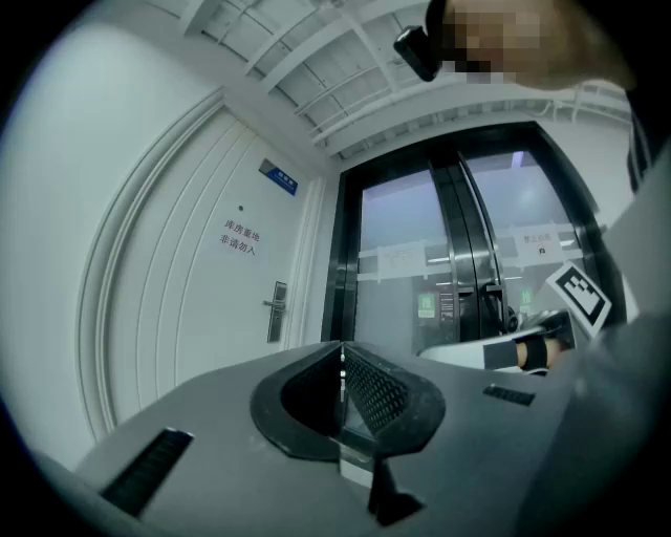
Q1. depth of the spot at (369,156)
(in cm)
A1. Somewhere near 144.9 centimetres.

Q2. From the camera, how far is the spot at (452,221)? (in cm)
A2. Looks like 92.9 centimetres.

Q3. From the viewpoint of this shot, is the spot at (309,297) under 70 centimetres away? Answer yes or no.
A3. No.

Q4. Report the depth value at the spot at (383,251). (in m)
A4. The spot at (383,251) sits about 1.143 metres away.

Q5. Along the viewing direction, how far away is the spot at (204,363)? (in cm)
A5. It's 47.1 centimetres away.

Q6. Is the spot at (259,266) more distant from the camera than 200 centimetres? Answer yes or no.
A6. No.

